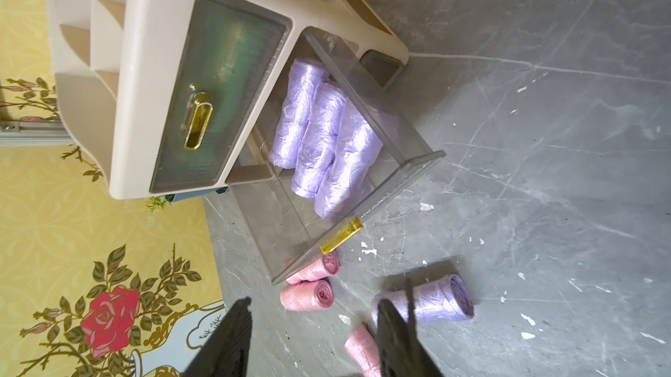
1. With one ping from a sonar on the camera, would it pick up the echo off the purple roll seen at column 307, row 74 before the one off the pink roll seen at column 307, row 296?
yes
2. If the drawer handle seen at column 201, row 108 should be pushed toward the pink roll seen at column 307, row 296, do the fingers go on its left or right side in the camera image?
left
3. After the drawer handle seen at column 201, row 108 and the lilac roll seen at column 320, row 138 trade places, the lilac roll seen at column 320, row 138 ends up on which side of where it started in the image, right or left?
left
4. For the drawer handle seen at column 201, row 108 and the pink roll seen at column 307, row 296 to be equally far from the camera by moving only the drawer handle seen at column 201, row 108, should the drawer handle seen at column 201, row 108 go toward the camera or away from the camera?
away from the camera
